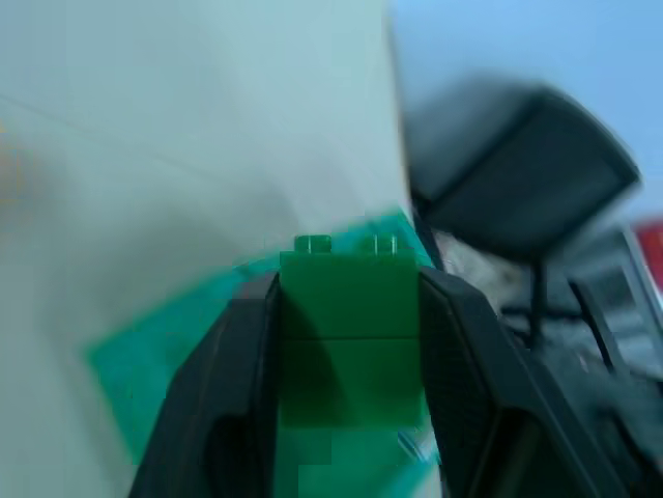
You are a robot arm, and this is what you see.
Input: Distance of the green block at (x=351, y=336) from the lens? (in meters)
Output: 0.09 m
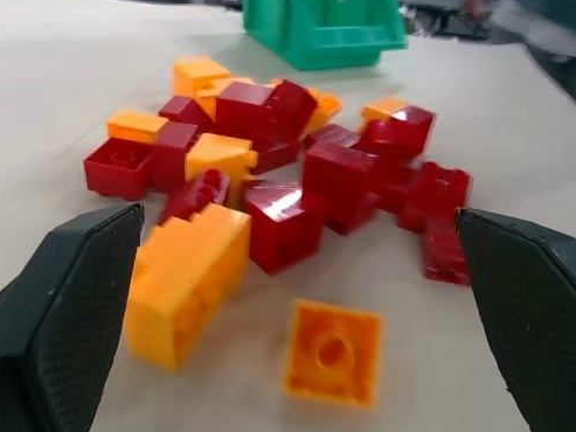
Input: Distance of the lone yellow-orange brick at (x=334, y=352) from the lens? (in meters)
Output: 0.15 m
